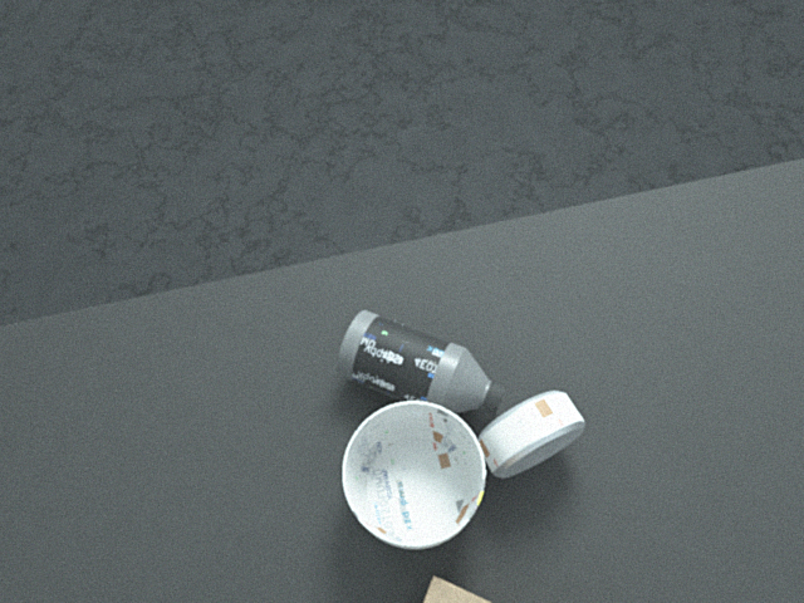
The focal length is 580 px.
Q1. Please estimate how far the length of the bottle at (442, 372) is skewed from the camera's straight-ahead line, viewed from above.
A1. 62 degrees

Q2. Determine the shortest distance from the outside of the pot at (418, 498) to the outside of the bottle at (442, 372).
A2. 0.008 m

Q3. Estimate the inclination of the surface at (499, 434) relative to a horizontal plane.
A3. 45 degrees

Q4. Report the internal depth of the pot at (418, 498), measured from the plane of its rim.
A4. 0.062 m

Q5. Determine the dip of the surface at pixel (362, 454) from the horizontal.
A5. 79 degrees

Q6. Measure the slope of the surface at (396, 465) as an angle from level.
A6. 0 degrees

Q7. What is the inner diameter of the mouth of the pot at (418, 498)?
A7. 0.105 m

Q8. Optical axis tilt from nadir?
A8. 30 degrees

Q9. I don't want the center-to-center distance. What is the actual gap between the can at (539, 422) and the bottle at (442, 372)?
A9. 0.012 m

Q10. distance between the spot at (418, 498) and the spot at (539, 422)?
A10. 0.128 m

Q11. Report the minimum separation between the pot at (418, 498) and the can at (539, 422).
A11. 0.005 m

